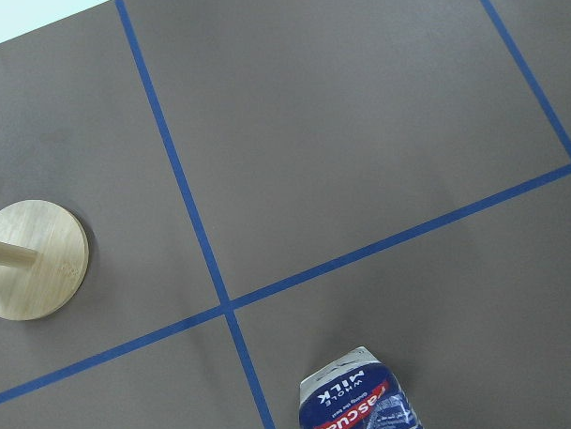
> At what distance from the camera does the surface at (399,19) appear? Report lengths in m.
0.507 m
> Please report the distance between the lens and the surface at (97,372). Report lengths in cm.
43.9 cm
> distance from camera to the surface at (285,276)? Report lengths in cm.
45.1 cm
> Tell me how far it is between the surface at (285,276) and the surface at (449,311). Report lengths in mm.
167 mm
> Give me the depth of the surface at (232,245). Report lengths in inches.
18.1 in
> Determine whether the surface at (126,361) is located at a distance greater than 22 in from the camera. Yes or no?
No
